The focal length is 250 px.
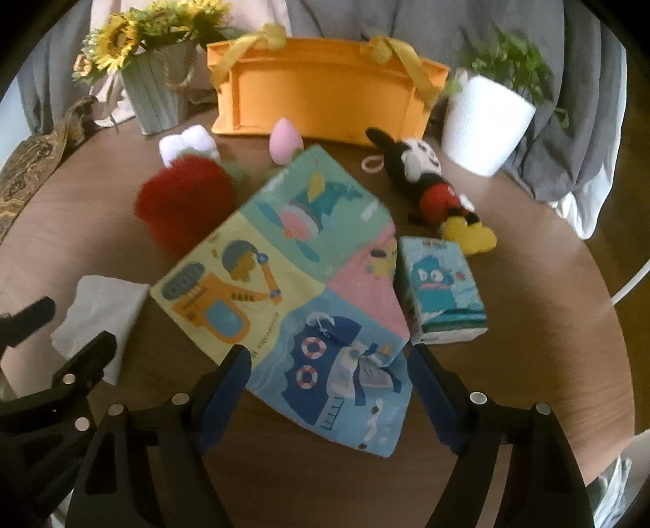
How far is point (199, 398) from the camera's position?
0.067 metres

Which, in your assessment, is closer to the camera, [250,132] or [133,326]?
[133,326]

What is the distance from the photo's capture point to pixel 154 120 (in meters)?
0.288

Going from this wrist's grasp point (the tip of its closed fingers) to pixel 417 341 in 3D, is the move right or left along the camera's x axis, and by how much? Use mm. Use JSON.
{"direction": "right", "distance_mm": 51}

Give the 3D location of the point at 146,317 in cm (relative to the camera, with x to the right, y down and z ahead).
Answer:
(-12.1, 2.7, 13.3)

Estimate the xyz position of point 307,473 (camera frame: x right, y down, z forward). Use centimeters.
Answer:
(-1.0, 9.9, 9.8)

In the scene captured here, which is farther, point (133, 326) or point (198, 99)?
point (198, 99)

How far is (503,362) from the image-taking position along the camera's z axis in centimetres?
14.3

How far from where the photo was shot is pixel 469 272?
153mm

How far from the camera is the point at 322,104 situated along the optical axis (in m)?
0.248

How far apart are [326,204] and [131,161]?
12.73 inches

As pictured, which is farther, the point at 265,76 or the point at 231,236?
the point at 265,76

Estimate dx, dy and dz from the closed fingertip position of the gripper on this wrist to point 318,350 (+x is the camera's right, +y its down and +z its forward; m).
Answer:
(-0.006, -0.001, -0.011)

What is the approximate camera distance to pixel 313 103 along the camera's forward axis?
249 millimetres

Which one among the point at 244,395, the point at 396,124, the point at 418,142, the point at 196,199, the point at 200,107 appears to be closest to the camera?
the point at 244,395

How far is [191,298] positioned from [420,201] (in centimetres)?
19.7

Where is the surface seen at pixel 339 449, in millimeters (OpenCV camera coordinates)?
(6, 88, 107)

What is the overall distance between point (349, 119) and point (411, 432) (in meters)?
0.319

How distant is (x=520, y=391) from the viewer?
130mm

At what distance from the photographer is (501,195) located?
295 mm

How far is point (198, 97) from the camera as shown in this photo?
0.397 meters

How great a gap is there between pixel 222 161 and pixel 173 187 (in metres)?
0.133

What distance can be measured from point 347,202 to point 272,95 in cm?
20.1

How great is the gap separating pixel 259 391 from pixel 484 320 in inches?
5.47

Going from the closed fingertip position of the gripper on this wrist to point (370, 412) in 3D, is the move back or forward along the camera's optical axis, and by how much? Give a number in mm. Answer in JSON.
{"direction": "back", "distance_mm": 23}

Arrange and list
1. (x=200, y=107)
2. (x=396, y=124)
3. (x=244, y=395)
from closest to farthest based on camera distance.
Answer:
1. (x=244, y=395)
2. (x=396, y=124)
3. (x=200, y=107)

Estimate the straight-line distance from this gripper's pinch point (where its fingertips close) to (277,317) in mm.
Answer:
34
